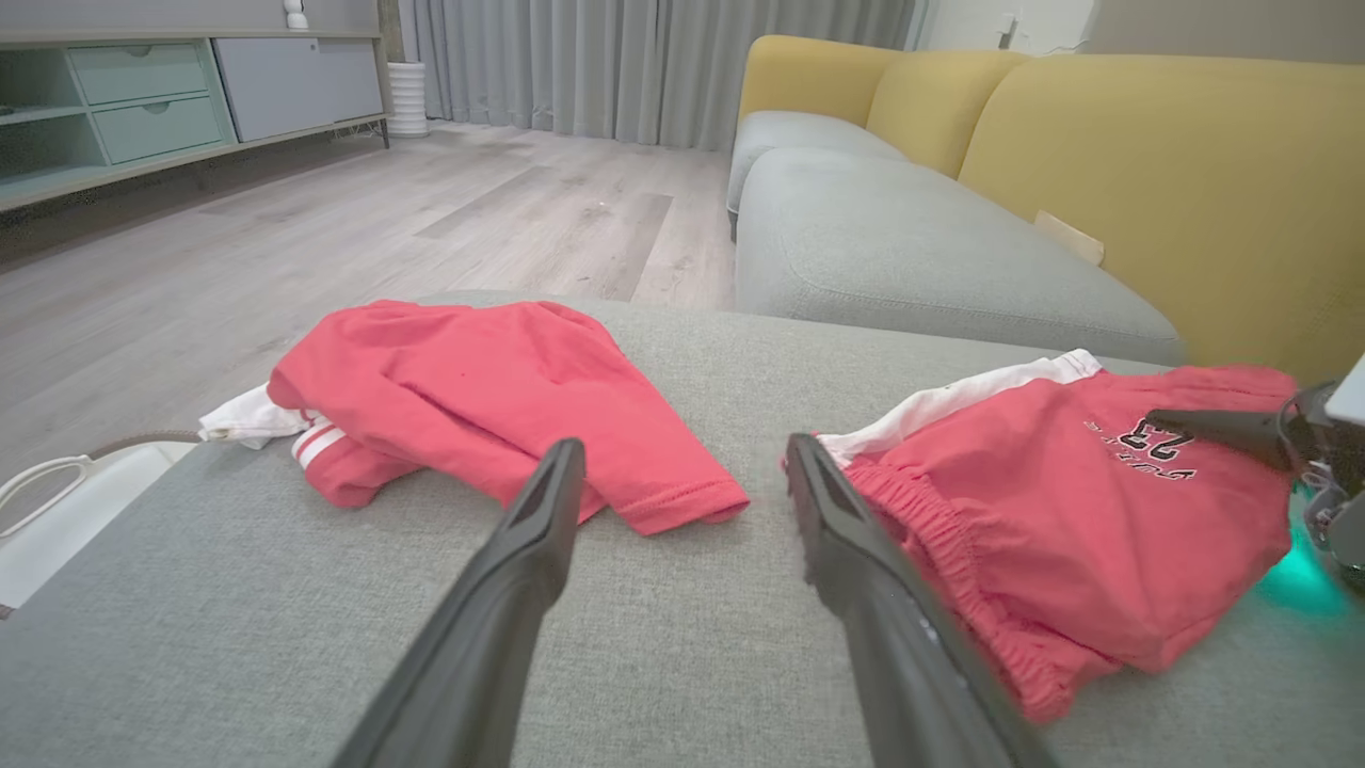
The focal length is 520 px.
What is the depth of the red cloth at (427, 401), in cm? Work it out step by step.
True size ≈ 22.2 cm
Endpoints: (268, 387), (686, 426)
Size in the image = √((686 - 268)² + (426 - 387)²) = 420 px
Depth = focal length · true size / size in the image = 520 · 22.2 / 420 = 27.5 cm
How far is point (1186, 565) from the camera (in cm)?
22.3
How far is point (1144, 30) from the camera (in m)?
1.249
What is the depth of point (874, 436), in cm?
24.2
